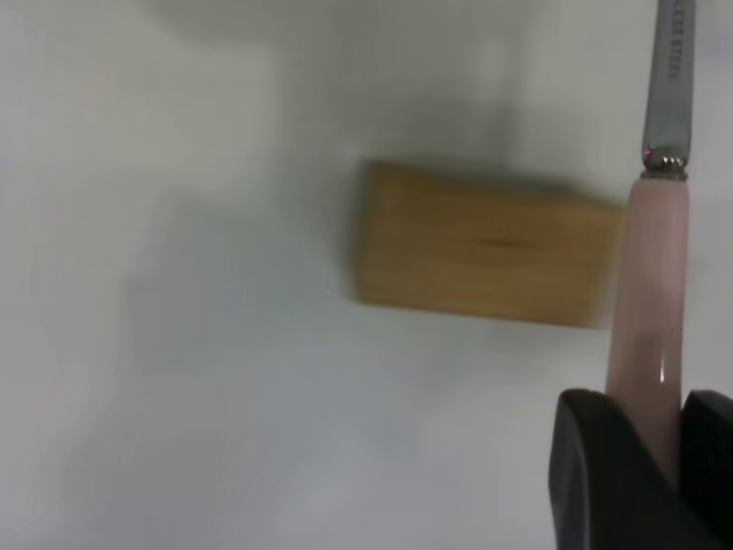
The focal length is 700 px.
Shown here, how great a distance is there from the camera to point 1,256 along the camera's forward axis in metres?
0.18

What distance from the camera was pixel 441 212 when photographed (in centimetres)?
15.6

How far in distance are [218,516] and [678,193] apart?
15.8cm

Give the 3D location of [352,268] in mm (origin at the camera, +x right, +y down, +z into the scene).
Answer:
(-6, -4, 190)

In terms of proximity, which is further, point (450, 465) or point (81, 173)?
point (450, 465)

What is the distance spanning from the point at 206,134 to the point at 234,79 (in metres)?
0.01

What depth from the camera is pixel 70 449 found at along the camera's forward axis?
0.20 metres

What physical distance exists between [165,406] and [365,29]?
4.52 inches

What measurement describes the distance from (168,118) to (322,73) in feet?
0.13

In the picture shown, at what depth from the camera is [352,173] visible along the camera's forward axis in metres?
0.18

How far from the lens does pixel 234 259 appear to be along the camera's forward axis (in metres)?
0.19

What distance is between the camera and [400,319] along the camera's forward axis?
0.651 feet

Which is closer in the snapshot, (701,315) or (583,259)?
(583,259)

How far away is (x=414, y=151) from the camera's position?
0.601 feet

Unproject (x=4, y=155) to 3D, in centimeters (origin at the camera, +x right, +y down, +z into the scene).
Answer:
(-9.0, -3.1, 17.2)

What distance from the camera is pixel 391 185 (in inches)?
6.13

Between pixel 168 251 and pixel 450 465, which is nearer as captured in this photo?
pixel 168 251
